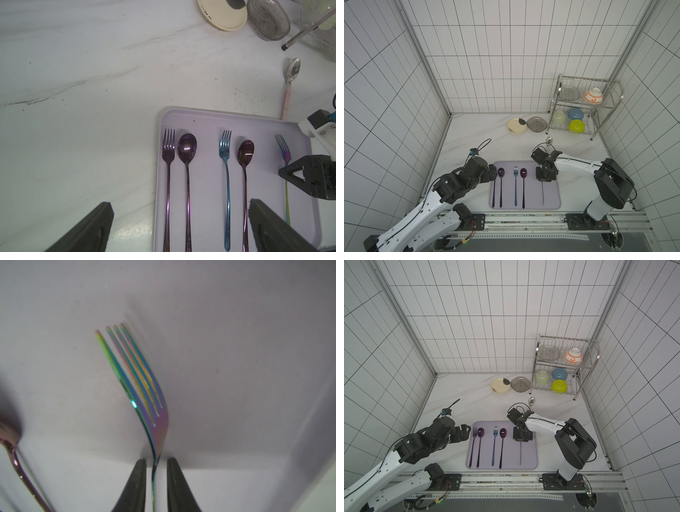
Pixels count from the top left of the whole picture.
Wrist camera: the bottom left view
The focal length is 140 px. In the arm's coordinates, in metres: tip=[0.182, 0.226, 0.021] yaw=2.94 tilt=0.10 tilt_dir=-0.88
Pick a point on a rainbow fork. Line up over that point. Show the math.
Rainbow fork: pixel (137, 382)
Spot straight below the gripper: (159, 465)
Gap right in the picture ≈ -0.010 m
Gap up in the picture ≈ 0.059 m
Picture right, in the arm's axes = (cos(yaw), sin(yaw)) = (cos(2.94), sin(2.94)) = (-0.980, 0.200)
Picture up, in the arm's axes = (-sin(yaw), cos(yaw)) = (-0.200, -0.980)
Move = gap right · picture right + gap up · picture up = -0.010 · (-0.980, 0.200) + 0.059 · (-0.200, -0.980) = (-0.002, -0.060) m
Goal = tip + move = (0.182, 0.226) + (-0.002, -0.060) = (0.180, 0.166) m
Distance to move = √((-0.002)² + (-0.060)²) = 0.060 m
Lined up before the move (within 0.02 m)? 0.060 ≥ 0.02, so no
